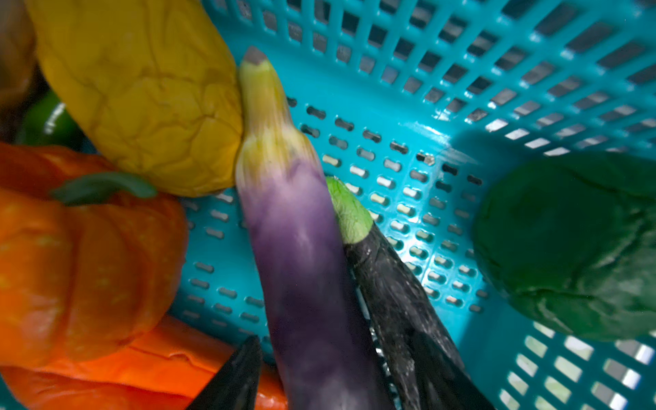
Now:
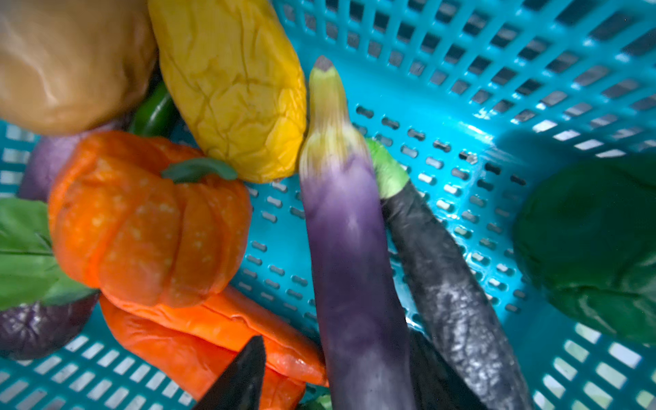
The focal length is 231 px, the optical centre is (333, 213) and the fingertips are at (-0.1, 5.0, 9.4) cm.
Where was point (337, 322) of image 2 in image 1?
[293, 351]
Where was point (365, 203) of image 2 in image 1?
[315, 214]
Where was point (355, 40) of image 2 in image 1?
[298, 31]
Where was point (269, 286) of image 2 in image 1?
[220, 312]
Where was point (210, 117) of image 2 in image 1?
[111, 120]
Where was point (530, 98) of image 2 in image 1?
[481, 97]
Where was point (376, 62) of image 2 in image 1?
[323, 57]
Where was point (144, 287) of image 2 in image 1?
[22, 346]
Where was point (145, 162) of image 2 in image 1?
[18, 181]
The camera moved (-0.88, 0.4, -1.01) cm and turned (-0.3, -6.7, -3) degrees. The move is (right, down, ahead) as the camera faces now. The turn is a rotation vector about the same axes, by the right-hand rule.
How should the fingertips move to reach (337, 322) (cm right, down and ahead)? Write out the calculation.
In image 1: (293, 351)
Lens distortion: small
With the camera's turn undone = (293, 351) rotated by (0.3, 6.7, 3) degrees = (313, 346)
Parallax in x = 313 - 337 = -24 px
Pixels from centre = 313 - 333 = -20 px
Depth = (focal length * move right - pixels from centre * move ahead) / parallax = (231 * (-0.88) - (-20) * (-1.01)) / (-24) = (-203.28 - 20.2) / (-24) = -223.48 / (-24) = 9.3 cm
Right of the camera: about 0.2 cm
Down from the camera: about 4.1 cm
Offset = (right, down, depth) - fingertips = (0.2, 4.1, 9.3) - (-0.1, 5.0, 9.4) = (0.3, -0.9, -0.1) cm
Between the fingers? yes
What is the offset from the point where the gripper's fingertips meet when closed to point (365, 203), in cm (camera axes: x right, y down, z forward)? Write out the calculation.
In image 1: (315, 214)
Lens distortion: small
With the camera's turn undone = (315, 214) rotated by (0.3, 6.7, 3) degrees = (342, 213)
Parallax in x = 342 - 365 = -23 px
Pixels from centre = 342 - 333 = 9 px
Depth = (focal length * move right - pixels from centre * move ahead) / parallax = (231 * (-0.88) - 9 * (-1.01)) / (-23) = (-203.28 - (-9.09)) / (-23) = -194.19 / (-23) = 8.4 cm
Right of the camera = (x - centre x) * depth / focal length = (365 - 333) * 8.4 / 231 = 1.2 cm
Down from the camera = (y - centre y) * depth / focal length = (203 - 213) * 8.4 / 231 = -0.4 cm
Offset = (right, down, depth) - fingertips = (1.2, -0.4, 8.4) - (-0.1, 5.0, 9.4) = (1.3, -5.4, -1.0) cm
Between the fingers? no
